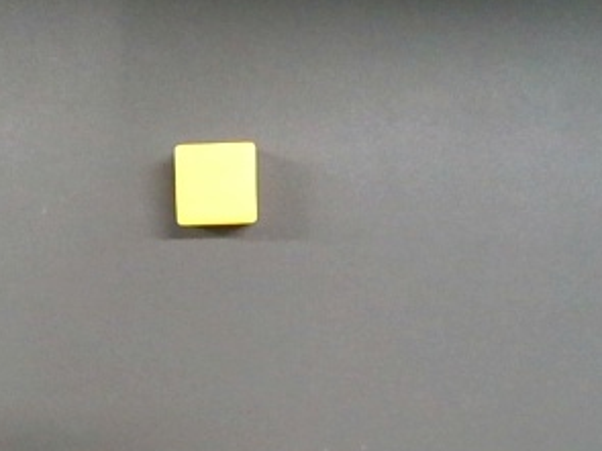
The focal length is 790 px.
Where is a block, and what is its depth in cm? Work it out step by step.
Location: (217, 184)
Edge pixels: (176, 184), (258, 184)
Size in the image = 258 - 176 = 82 px
True size ≈ 5.1 cm
Depth = focal length × true size / size in the image = 790 × 5.1 / 82 = 49.1 cm
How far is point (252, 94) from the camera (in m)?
0.53
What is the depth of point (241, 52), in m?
0.53
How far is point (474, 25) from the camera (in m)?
0.52
